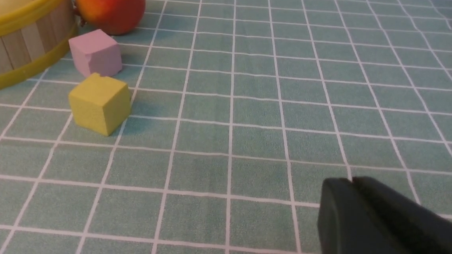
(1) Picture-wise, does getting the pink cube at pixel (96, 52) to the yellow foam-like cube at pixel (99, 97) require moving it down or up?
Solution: Down.
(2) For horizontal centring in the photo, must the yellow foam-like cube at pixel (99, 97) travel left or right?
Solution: Right.
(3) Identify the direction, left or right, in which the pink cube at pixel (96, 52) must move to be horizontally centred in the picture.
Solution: Right.
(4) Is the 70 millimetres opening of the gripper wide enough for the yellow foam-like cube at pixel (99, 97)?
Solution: Yes.
